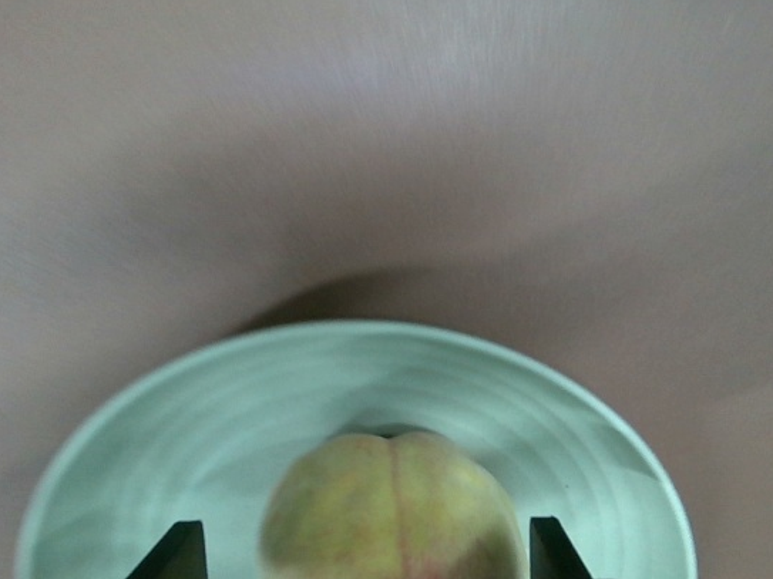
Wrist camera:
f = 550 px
**I need to know whether the peach near column 390, row 549 is less than 1.1 cm from the hand's fingertips.
Options: Yes | No**
No

